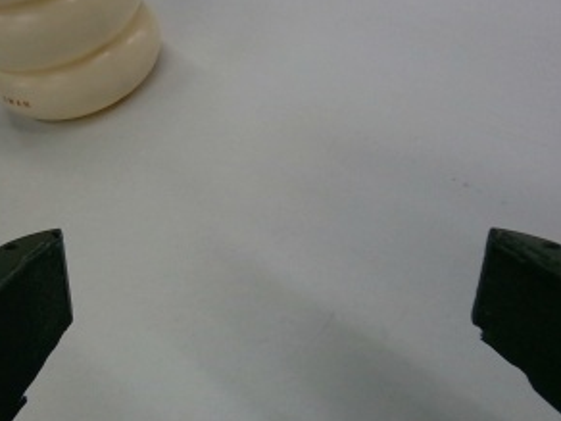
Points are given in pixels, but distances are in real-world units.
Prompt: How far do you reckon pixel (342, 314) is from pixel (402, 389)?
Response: 0.029 m

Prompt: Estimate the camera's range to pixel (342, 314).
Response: 0.150 m

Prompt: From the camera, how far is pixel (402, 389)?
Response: 0.135 m

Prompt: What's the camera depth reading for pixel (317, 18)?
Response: 0.259 m

